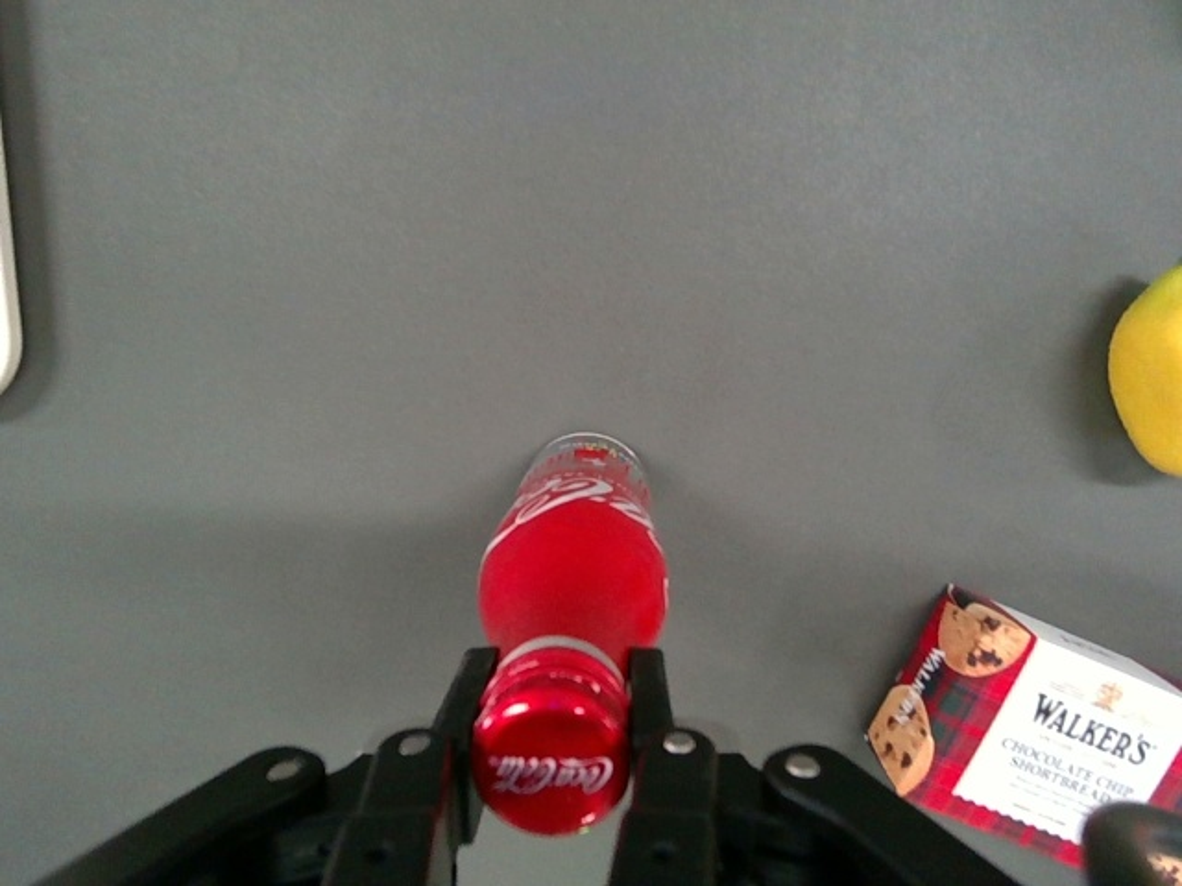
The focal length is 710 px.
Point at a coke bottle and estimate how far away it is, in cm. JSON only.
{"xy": [573, 571], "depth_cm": 17.1}
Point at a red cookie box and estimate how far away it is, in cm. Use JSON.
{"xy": [1011, 728], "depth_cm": 27.7}
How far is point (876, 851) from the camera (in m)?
0.083
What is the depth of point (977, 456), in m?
0.299
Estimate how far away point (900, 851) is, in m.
0.083
